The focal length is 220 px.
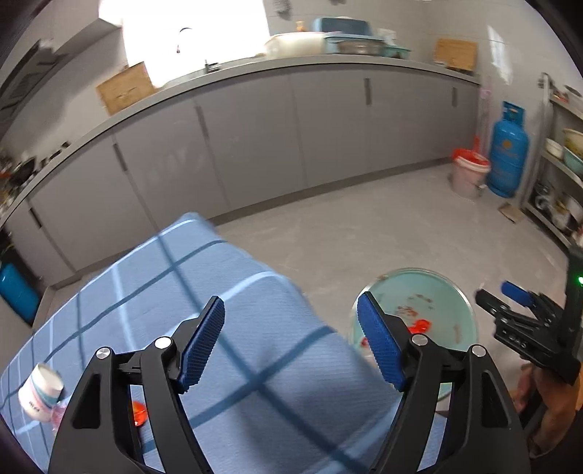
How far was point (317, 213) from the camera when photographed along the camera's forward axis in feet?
3.81

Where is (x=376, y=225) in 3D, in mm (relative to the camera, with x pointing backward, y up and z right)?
(-1030, 66, 424)

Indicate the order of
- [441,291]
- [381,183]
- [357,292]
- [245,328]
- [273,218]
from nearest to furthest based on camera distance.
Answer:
[245,328], [441,291], [357,292], [273,218], [381,183]

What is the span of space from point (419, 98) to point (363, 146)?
526 mm

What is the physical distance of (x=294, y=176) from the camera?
114.9cm

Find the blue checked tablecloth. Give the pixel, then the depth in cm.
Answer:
(255, 292), 24.8 cm

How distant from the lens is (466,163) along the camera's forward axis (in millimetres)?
931

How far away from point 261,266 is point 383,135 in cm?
120.3

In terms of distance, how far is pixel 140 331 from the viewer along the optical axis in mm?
221

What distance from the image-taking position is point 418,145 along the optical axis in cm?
122.6

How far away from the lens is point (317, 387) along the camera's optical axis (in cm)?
16.0

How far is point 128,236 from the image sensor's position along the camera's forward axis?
3.401 ft

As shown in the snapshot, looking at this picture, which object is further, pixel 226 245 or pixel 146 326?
pixel 226 245

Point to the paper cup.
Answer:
[40,390]

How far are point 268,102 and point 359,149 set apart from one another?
572 millimetres

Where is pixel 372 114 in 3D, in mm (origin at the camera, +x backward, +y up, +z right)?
(-1025, 675, 452)

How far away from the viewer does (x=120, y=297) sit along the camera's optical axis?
26.4 cm

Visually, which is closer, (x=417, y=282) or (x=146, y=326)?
(x=146, y=326)

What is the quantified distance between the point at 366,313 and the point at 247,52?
5.353 ft
